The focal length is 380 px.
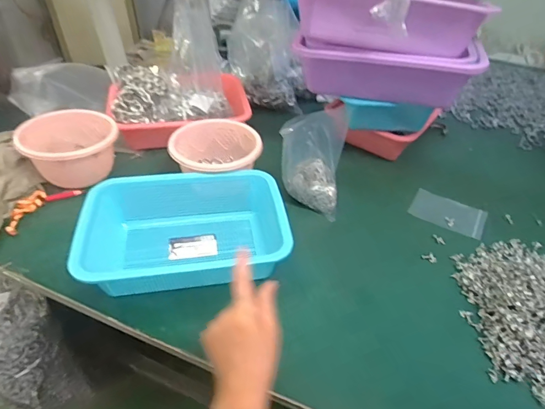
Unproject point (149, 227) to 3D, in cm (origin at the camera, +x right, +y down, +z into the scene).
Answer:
(-18.6, 3.6, 58.2)

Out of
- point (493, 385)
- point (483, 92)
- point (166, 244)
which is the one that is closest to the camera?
point (493, 385)

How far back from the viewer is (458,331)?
0.477 metres

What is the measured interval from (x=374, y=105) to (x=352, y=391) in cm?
46.2

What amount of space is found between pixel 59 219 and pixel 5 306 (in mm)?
451

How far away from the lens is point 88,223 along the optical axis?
502 millimetres

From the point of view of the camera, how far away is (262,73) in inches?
33.58

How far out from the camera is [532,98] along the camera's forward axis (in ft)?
3.250

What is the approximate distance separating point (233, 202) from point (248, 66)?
0.405m

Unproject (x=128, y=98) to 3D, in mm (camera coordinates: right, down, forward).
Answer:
(-266, -194, 718)

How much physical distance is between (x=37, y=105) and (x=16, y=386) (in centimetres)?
60.5

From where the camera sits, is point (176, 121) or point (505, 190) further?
point (505, 190)

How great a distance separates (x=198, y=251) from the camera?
0.559m

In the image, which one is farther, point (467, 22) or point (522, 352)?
point (467, 22)

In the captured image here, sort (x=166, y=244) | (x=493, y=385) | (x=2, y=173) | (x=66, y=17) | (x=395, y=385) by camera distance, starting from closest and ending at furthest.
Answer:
1. (x=493, y=385)
2. (x=395, y=385)
3. (x=166, y=244)
4. (x=2, y=173)
5. (x=66, y=17)

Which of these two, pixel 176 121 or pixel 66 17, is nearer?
pixel 176 121

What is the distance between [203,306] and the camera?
0.475 m

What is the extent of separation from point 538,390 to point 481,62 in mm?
445

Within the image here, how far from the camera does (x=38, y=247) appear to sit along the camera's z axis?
55.6 cm

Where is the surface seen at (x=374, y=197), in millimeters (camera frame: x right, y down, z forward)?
(181, -12, 669)

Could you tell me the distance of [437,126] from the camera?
0.848 metres

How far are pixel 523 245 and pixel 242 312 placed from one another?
49.4cm

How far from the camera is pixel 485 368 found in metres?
0.438
